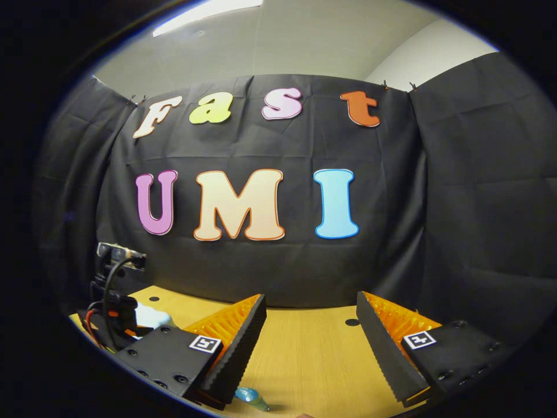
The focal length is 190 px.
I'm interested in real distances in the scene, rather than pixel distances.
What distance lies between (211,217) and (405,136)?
105.9 cm

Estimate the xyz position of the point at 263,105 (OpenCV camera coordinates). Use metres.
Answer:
(-0.100, -0.583, 0.806)

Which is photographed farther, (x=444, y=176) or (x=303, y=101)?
(x=303, y=101)

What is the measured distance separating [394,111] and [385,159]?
409mm

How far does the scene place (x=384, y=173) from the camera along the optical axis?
0.740m

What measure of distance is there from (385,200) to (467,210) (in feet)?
1.316

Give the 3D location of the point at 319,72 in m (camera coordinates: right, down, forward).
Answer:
(0.420, -1.992, 1.742)

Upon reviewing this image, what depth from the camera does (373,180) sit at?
740mm

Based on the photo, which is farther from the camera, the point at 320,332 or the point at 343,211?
the point at 343,211

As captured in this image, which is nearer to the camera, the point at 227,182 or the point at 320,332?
the point at 320,332

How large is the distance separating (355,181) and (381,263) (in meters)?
0.441

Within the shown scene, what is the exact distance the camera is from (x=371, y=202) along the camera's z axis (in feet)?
2.389

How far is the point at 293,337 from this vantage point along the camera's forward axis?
0.493 m

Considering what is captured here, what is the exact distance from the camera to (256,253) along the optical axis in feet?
2.354

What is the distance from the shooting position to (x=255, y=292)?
0.703m

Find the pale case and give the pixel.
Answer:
[151, 317]

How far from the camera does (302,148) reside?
0.776 meters

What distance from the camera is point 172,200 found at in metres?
0.713
